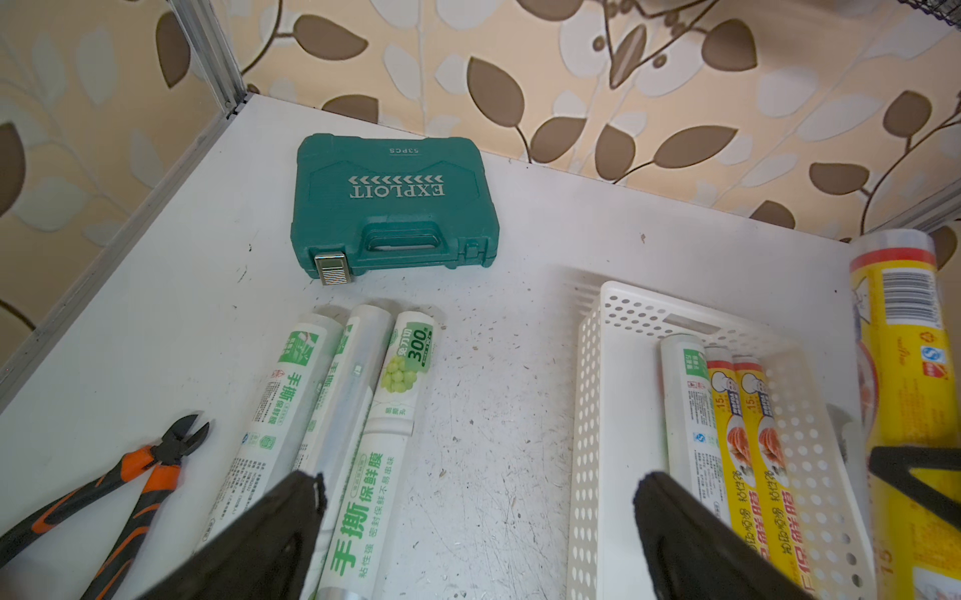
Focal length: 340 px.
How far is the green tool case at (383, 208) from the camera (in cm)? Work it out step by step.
Physical size ≈ 23.9 cm
Endpoints: (294, 208), (494, 208)
Size in the image = 494 - 294 = 200 px
Depth = focal length × physical size / size in the image = 340 × 23.9 / 200 = 40.6 cm
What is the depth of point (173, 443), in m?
0.296
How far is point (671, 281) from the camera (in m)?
0.509
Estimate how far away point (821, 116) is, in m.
0.490
